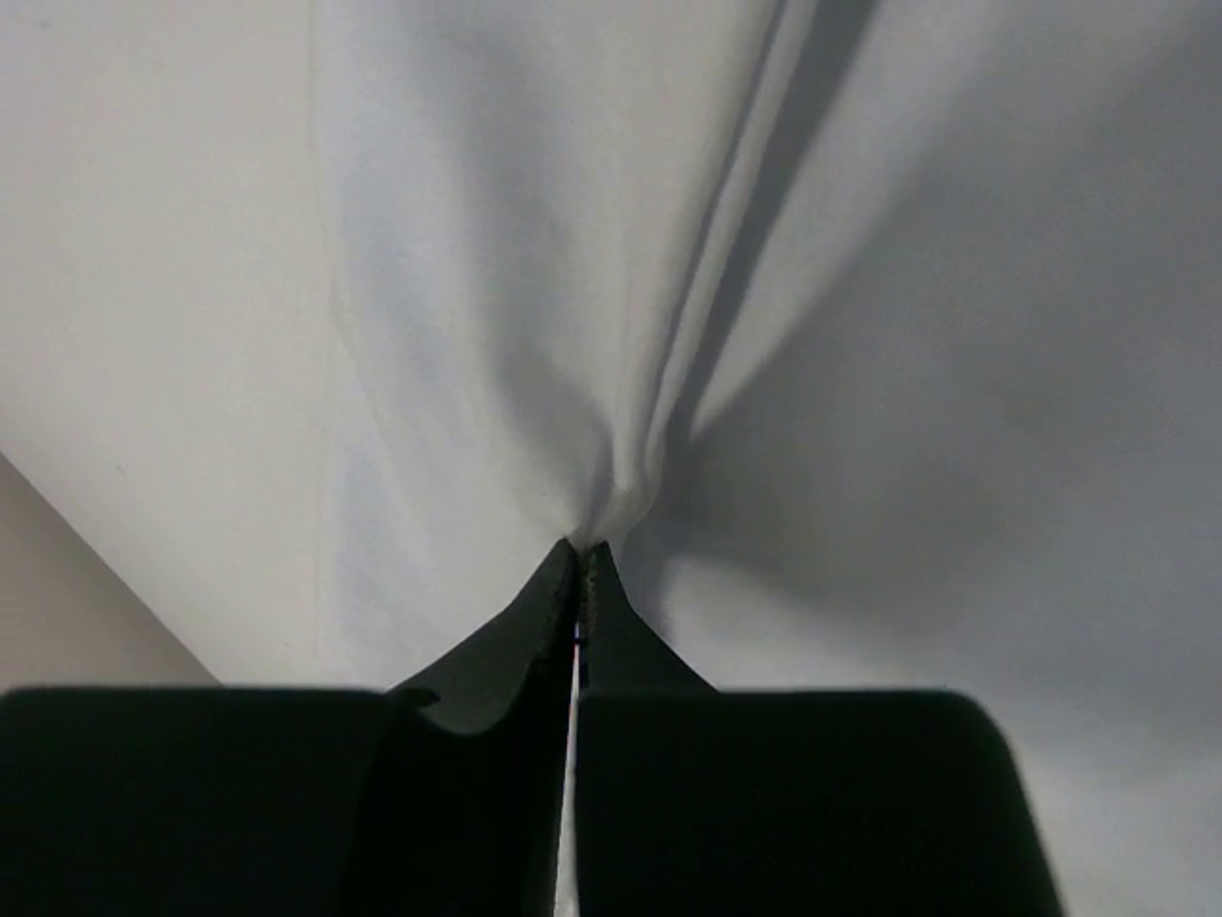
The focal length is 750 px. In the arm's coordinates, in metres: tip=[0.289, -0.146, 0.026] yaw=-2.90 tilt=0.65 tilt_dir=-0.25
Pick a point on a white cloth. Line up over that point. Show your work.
White cloth: at (812, 304)
Spot straight below the gripper: (605, 527)
Gap right in the picture ≈ 0.035 m
Gap up in the picture ≈ 0.055 m
Picture right, in the arm's axes = (cos(yaw), sin(yaw)) = (cos(-2.90), sin(-2.90)) = (-0.971, -0.239)
Picture up, in the arm's axes = (-sin(yaw), cos(yaw)) = (0.239, -0.971)
Move = gap right * picture right + gap up * picture up = 0.035 * (-0.971, -0.239) + 0.055 * (0.239, -0.971) = (-0.021, -0.062) m
Goal = tip + move = (0.289, -0.146) + (-0.021, -0.062) = (0.268, -0.208) m
Length of the move = sqrt((-0.021)^2 + (-0.062)^2) = 0.065 m
Lined up before moving (within 0.02 m)? 0.065 >= 0.02, so no
